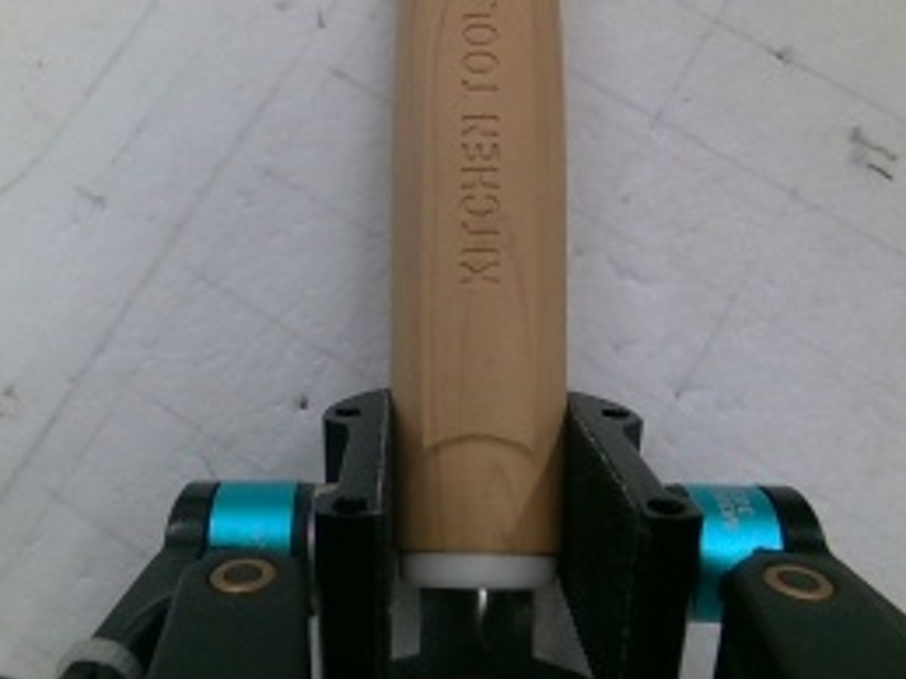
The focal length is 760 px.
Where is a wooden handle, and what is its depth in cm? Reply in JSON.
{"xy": [477, 131], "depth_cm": 8.7}
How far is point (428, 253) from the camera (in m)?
0.09
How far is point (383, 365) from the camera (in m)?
0.11
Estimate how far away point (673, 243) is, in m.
0.12
